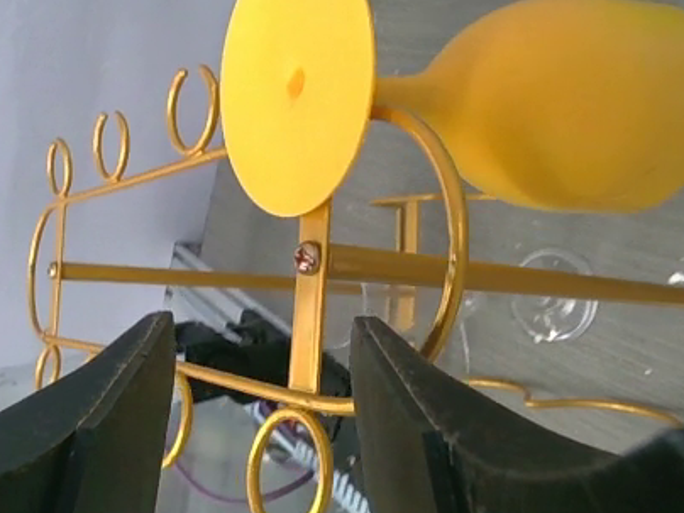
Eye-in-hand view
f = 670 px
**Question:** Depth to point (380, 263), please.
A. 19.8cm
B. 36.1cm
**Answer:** A

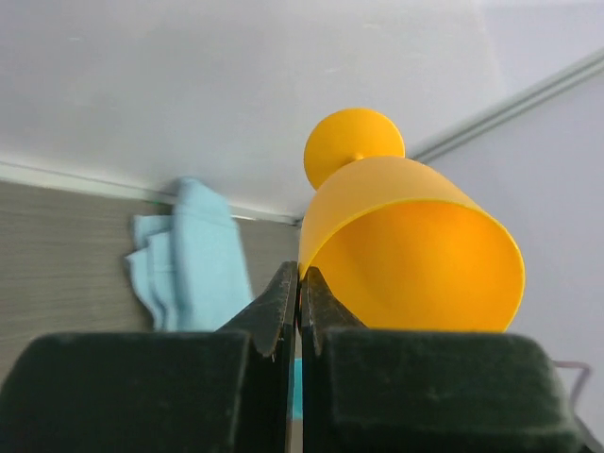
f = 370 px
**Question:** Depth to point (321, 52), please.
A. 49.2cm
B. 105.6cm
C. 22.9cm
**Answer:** A

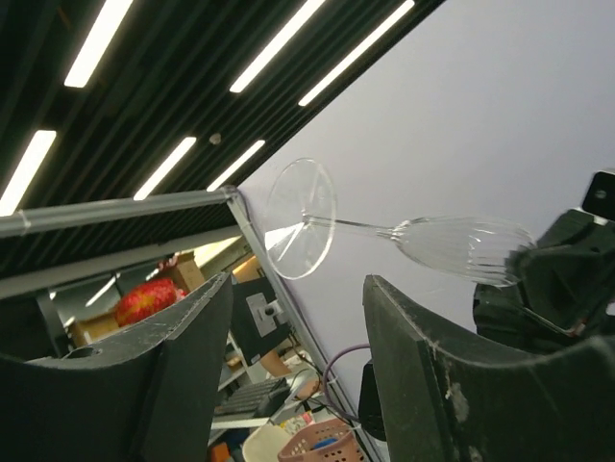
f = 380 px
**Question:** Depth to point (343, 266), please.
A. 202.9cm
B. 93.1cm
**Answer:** B

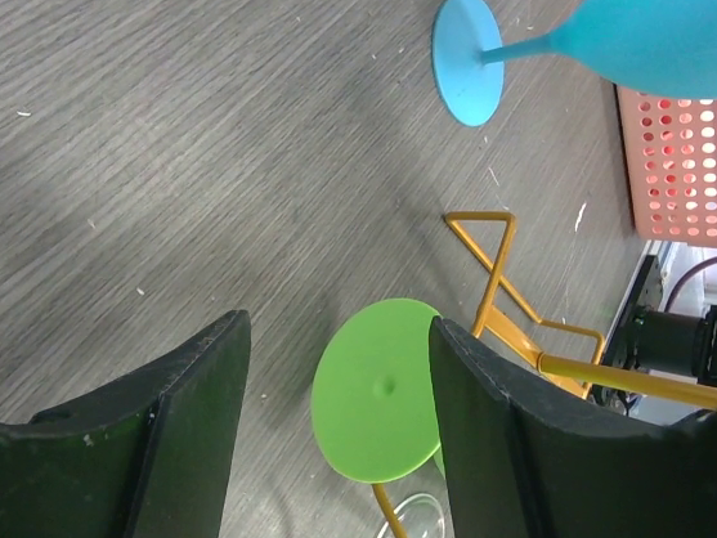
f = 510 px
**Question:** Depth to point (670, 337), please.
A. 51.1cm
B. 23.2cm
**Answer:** A

